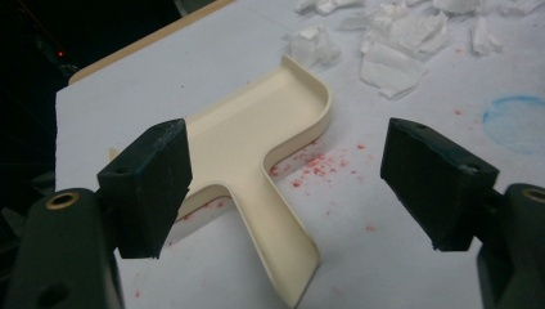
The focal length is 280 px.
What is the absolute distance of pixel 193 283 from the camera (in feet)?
0.520

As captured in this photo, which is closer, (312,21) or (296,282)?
(296,282)

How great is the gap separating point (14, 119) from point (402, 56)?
1356mm

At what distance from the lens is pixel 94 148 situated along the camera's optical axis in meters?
0.267

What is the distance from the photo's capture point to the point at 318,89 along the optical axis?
21.7 centimetres

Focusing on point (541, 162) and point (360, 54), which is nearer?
point (541, 162)

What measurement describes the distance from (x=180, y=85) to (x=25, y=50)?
1513 mm

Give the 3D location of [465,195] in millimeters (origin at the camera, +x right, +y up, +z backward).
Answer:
(51, -11, -73)

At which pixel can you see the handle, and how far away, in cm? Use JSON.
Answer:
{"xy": [274, 219], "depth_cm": 17.1}

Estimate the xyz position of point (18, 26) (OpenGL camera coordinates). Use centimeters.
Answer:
(-125.5, 63.4, -137.3)

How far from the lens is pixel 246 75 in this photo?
281 millimetres

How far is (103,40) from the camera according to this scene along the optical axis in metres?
1.591

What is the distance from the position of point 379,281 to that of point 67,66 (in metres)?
1.939

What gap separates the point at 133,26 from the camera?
155.8 centimetres

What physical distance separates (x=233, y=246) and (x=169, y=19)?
5.605ft

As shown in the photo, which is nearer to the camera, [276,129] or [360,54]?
[276,129]

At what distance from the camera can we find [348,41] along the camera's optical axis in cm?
27.1

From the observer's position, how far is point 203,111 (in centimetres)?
25.7
